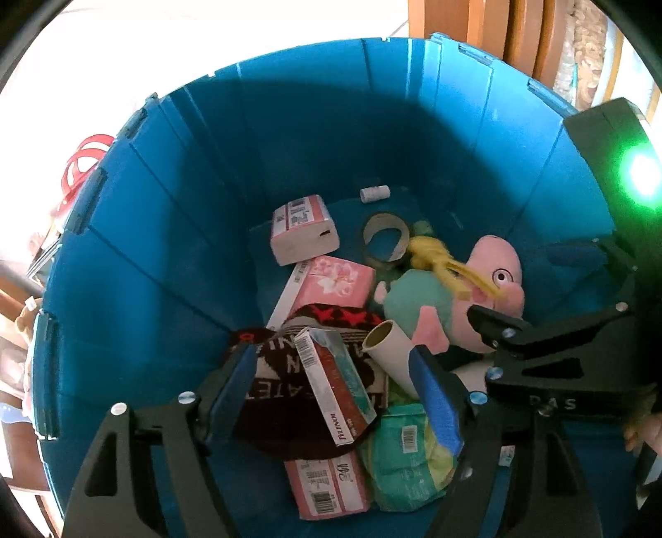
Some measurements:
- the blue bin at <173, 215> depth (from camera): 0.194 metres
- the point at <210, 353> depth (from camera): 0.197 metres
- the point at <171, 168> depth (from camera): 0.199 metres
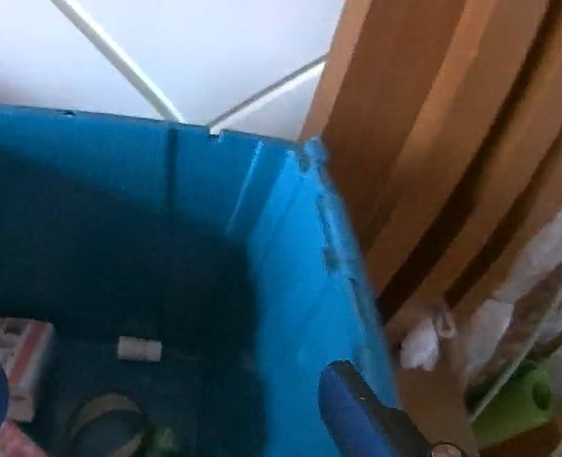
- the tape roll at <106, 432> depth (from camera): 0.358 metres
- the point at <274, 83> depth (from camera): 0.533 metres
- the white-and-red tissue pack at <8, 355> depth (from camera): 0.326 metres
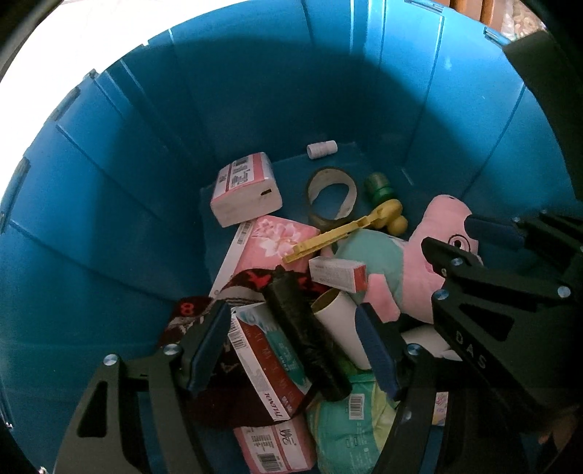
- the point at <423, 299> depth (from camera): 0.173 metres
- the black roll at <305, 335> depth (from camera): 0.199 metres
- the point at <266, 176> depth (from camera): 0.253 metres
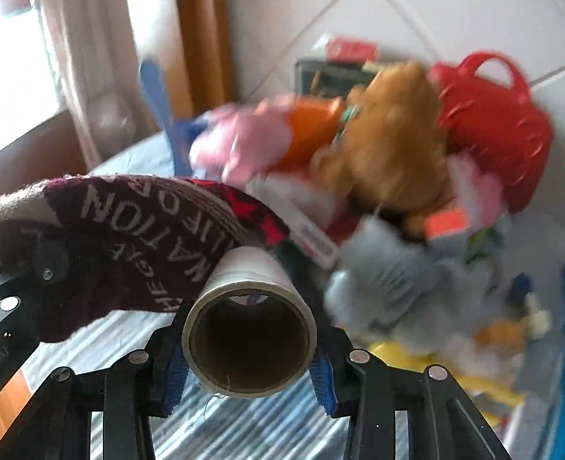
- the point at <153, 138> depth (from camera): 0.624 metres
- the point at <51, 172> depth (from camera): 1.043 metres
- the point at <152, 148> depth (from camera): 0.580 metres
